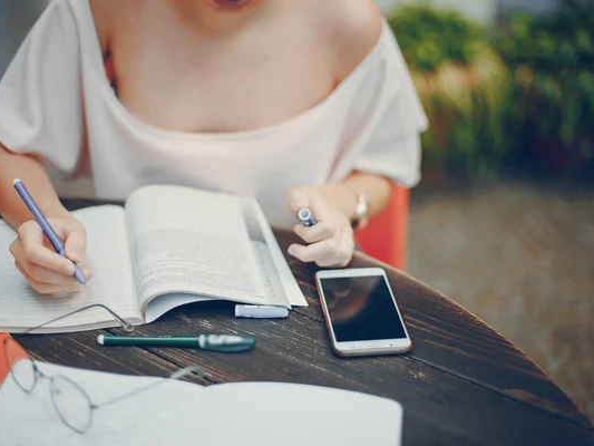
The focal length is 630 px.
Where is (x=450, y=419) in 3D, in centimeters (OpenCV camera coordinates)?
(16, 21, 66)

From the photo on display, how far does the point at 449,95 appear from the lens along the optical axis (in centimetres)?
253

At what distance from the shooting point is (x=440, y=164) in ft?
8.86

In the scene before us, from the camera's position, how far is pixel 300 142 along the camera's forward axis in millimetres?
1073

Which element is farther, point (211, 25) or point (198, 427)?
point (211, 25)

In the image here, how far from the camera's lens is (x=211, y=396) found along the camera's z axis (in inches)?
26.2

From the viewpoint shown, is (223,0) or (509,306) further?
(509,306)

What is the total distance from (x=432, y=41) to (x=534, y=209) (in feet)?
2.69

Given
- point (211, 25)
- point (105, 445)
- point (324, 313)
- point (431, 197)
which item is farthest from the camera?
point (431, 197)

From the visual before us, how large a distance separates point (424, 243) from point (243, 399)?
184 centimetres

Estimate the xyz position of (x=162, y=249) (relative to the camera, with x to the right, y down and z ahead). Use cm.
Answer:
(-18, 4, 85)

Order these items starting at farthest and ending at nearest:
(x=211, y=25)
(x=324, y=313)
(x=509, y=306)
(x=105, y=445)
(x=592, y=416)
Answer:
(x=509, y=306)
(x=592, y=416)
(x=211, y=25)
(x=324, y=313)
(x=105, y=445)

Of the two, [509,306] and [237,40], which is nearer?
[237,40]

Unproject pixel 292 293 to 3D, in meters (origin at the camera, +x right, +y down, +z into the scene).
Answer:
(-0.01, 0.10, 0.85)

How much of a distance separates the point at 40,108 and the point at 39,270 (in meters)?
0.37

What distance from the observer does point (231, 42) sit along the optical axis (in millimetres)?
1001

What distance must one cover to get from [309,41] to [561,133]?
203cm

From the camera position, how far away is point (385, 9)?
2.99 m

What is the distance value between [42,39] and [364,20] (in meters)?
0.53

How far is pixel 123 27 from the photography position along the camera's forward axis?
1.01 meters

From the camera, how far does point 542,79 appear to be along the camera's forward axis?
2.68 metres

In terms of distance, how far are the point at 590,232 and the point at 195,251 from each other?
206cm

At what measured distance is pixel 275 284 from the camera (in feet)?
2.81
